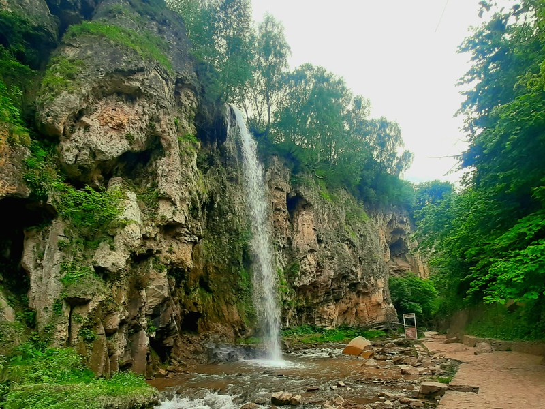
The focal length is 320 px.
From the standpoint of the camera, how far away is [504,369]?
29.0 ft

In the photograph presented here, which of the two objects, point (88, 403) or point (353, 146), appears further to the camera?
point (353, 146)

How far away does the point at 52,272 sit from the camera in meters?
8.04

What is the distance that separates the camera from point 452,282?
2050 centimetres

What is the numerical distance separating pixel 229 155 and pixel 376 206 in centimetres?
2548

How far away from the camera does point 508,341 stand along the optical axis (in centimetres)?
1244

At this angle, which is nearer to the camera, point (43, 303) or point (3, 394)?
point (3, 394)

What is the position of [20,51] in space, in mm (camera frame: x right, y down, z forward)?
(-8915, -5417, 11430)

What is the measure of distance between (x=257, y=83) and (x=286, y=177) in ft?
28.3

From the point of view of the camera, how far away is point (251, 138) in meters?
27.4

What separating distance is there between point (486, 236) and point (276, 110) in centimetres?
2231

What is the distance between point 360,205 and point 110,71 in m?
31.2

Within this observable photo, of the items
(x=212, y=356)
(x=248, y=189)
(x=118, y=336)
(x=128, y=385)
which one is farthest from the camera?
(x=248, y=189)

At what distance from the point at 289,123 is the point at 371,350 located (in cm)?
1948

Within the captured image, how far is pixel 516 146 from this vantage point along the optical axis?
932 centimetres

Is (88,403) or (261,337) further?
(261,337)

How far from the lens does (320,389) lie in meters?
9.95

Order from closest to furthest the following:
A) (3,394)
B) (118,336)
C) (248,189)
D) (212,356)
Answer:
1. (3,394)
2. (118,336)
3. (212,356)
4. (248,189)

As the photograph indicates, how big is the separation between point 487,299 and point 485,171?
5.00 m

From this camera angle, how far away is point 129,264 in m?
10.7

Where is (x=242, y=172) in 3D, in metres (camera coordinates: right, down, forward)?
(-2.12, -2.26, 22.52)

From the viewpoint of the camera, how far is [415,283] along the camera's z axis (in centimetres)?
3938

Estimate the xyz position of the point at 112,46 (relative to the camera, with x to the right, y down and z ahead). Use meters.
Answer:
(-6.41, -6.30, 12.89)
